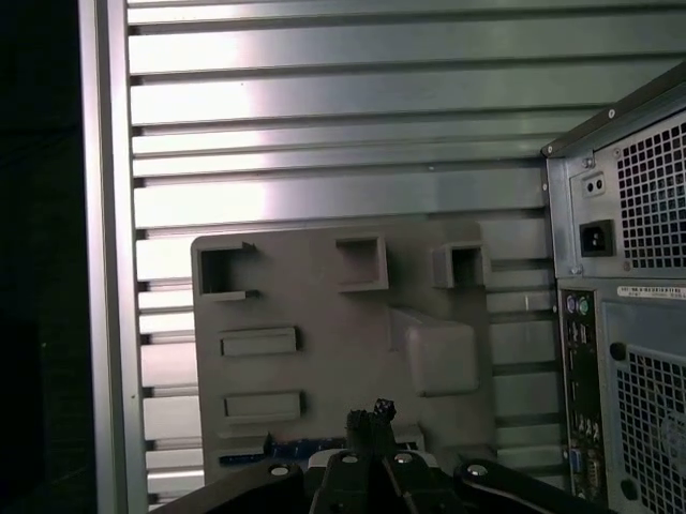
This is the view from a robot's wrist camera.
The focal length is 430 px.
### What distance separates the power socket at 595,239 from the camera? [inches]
11.4 in.

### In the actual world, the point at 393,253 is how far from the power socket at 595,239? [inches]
5.5 in.

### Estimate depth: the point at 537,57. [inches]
13.0 in.

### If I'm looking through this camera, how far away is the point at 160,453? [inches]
12.4 in.

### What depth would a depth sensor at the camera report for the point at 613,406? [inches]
10.1 in.

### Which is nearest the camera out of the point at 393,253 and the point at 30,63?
The point at 393,253.

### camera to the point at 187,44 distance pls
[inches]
12.8 in.

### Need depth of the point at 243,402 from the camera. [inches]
11.9 in.

